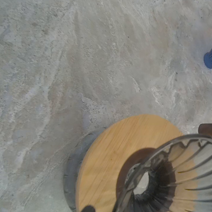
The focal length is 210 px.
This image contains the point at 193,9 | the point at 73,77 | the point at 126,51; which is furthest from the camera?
the point at 193,9

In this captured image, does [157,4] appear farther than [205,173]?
Yes

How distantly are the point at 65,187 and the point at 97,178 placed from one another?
11.1 cm

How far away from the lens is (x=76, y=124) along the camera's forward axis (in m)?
0.28

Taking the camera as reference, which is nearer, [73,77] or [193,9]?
[73,77]

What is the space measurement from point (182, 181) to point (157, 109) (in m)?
0.15

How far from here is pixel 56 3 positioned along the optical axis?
288mm

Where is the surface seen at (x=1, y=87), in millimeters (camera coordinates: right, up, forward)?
(-110, 20, 259)

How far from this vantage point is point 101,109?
290 mm

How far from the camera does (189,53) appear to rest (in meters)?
0.36

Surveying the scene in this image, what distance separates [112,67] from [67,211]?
0.592ft

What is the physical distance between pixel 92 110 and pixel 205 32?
276 mm

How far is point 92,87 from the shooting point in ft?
0.95

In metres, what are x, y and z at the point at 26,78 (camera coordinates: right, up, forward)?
(-0.089, 0.030, 0.267)

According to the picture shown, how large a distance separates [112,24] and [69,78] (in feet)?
0.34

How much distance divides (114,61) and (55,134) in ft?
0.40

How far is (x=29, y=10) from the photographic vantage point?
10.89 inches

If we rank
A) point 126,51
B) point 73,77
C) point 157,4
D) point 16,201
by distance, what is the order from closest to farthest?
point 16,201, point 73,77, point 126,51, point 157,4

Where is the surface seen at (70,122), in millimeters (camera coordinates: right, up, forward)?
(-41, -19, 276)

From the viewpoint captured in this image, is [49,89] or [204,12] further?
[204,12]

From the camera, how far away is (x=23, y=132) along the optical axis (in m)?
0.26

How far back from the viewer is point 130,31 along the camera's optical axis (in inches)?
12.59

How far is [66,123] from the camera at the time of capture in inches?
10.82
